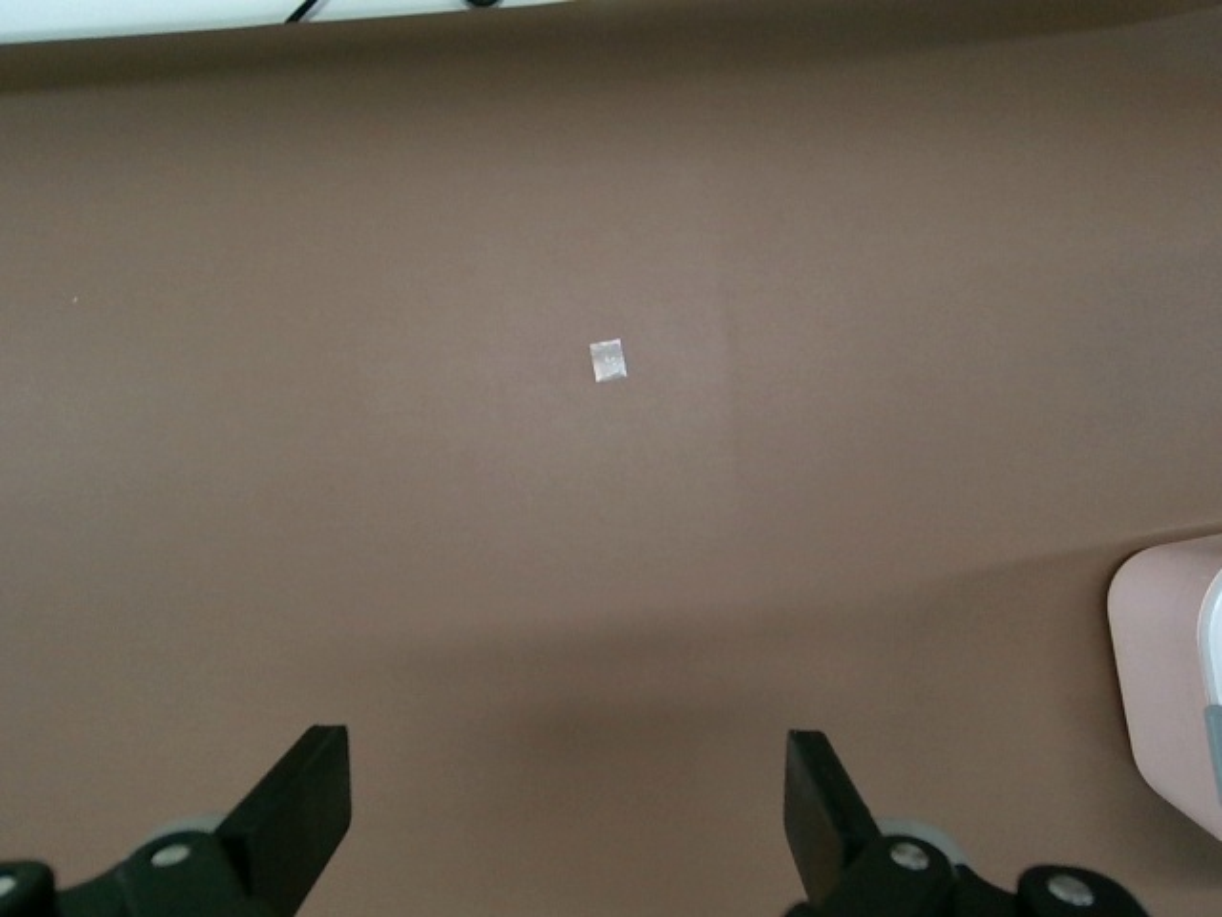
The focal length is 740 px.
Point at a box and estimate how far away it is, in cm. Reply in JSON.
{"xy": [1161, 667], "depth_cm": 46.8}
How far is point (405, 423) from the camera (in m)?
0.53
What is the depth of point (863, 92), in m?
0.51
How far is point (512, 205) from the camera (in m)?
0.52
